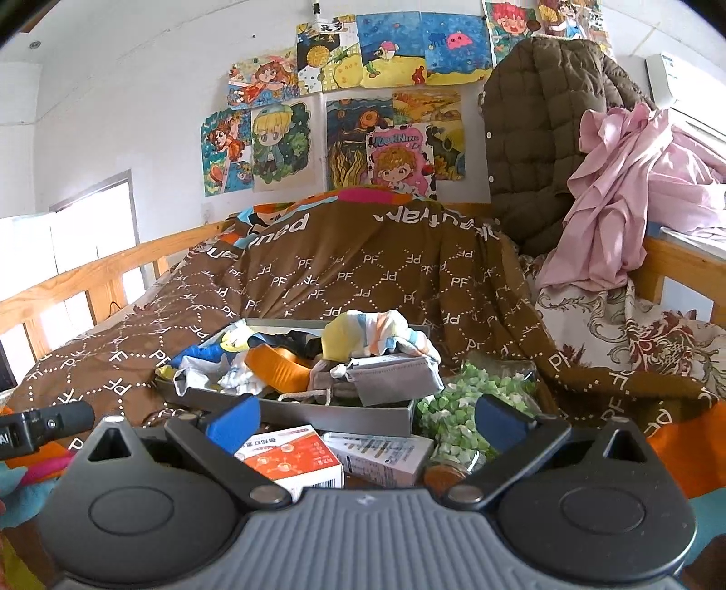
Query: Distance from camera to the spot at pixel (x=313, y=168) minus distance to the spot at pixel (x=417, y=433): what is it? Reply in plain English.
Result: Depth difference is 881 millimetres.
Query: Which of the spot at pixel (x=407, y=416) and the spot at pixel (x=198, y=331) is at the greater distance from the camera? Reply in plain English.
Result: I think the spot at pixel (x=198, y=331).
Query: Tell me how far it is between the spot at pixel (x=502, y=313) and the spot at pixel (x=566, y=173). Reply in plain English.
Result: Looks like 392 millimetres.
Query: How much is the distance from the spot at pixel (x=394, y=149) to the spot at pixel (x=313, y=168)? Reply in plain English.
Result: Approximately 325 millimetres.
